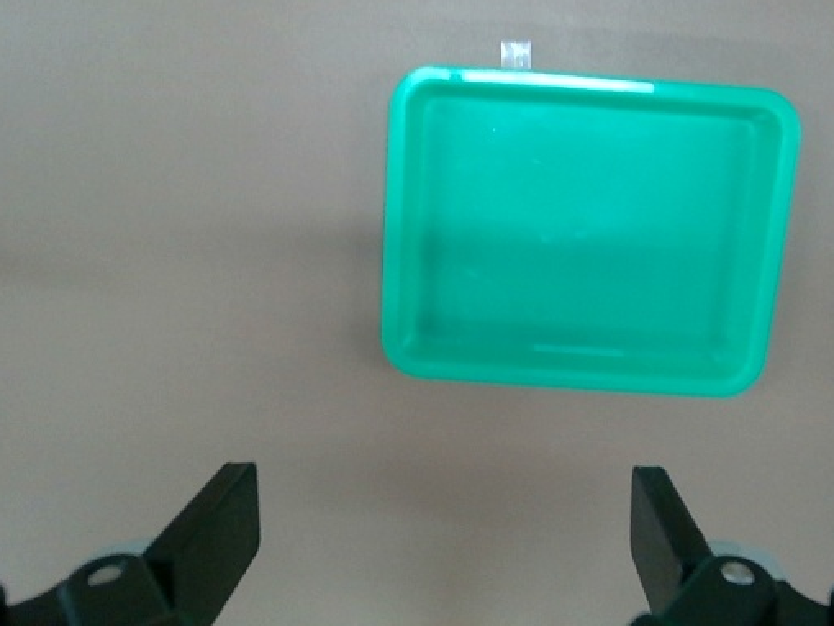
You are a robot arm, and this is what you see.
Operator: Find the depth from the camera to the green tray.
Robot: 22.1 inches
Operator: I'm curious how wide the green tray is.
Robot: 13.2 inches
